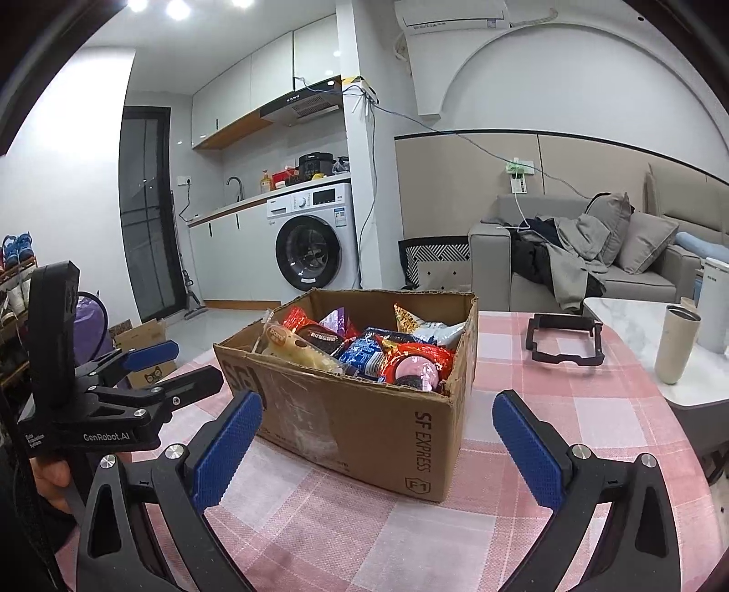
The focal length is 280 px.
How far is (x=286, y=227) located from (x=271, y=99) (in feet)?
4.605

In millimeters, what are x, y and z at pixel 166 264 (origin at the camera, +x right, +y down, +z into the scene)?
(-2434, -573, 2521)

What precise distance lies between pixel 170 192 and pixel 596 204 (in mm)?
4086

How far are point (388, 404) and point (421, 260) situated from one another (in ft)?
8.080

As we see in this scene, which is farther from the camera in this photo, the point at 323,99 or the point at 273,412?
the point at 323,99

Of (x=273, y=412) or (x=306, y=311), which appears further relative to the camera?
(x=306, y=311)

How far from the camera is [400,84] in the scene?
6.545 feet

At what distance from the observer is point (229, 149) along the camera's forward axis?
9.288 feet

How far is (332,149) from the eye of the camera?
2429 millimetres

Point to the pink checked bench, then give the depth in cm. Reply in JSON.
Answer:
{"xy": [592, 410], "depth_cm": 24.9}

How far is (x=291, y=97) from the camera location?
193.7cm

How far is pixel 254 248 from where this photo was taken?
2414mm

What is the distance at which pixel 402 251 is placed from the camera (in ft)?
8.141

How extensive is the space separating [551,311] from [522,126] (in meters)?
1.674

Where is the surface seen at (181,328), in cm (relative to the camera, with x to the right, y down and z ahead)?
(-210.5, 15.3, 245.6)

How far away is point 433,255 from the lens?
247.5 centimetres

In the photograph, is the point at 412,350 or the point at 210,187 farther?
the point at 210,187

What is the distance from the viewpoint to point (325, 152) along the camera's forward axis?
96.94 inches
